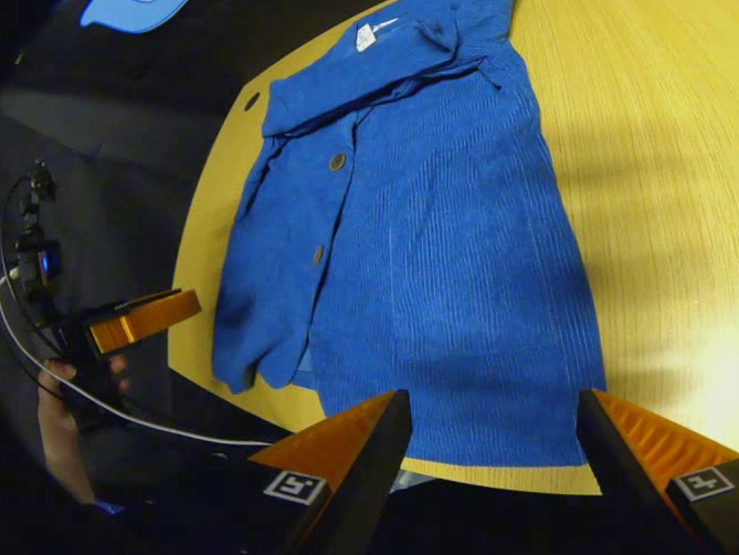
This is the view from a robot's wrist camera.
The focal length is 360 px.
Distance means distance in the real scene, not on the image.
The spot at (618, 59) lies at a distance from the spot at (542, 270) of about twenty-three centimetres.
Of the two, the spot at (542, 270) and the spot at (293, 333), the one nearest the camera is the spot at (542, 270).
Going straight from the spot at (694, 356) to the spot at (526, 286) covers twelve centimetres.
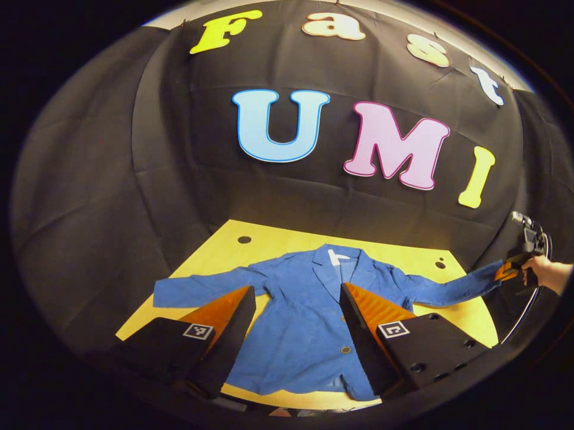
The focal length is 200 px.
The blue jacket @ (301, 322) lies at a distance from the bench @ (271, 239) of about forty centimetres.
Of the two, the spot at (415, 329) and the blue jacket @ (301, 322), the one nearest the camera is the spot at (415, 329).
Going straight from the spot at (397, 205) to the spot at (271, 353) covers sixty-nine centimetres.
